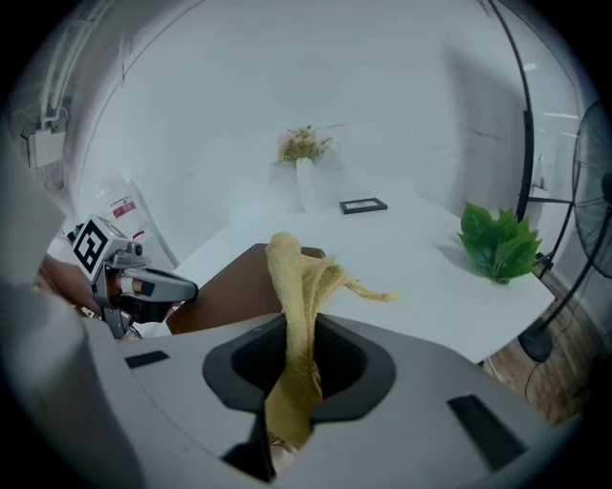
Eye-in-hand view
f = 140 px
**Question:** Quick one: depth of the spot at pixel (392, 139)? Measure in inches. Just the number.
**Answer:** 17.7

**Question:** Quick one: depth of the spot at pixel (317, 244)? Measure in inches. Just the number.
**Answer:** 14.0

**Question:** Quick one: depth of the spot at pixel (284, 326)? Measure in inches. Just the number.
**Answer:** 3.5

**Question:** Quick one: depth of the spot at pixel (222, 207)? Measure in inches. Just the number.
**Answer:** 26.3

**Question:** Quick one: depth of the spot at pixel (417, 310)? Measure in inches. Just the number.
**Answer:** 6.1

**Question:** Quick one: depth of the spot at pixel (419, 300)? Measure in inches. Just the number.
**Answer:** 6.5

